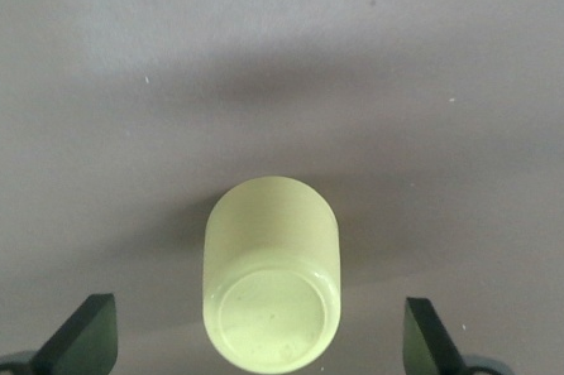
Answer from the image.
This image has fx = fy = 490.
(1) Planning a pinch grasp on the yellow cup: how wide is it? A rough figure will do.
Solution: about 59 mm
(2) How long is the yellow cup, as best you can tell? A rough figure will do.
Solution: about 99 mm
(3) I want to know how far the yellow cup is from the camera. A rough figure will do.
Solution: about 197 mm
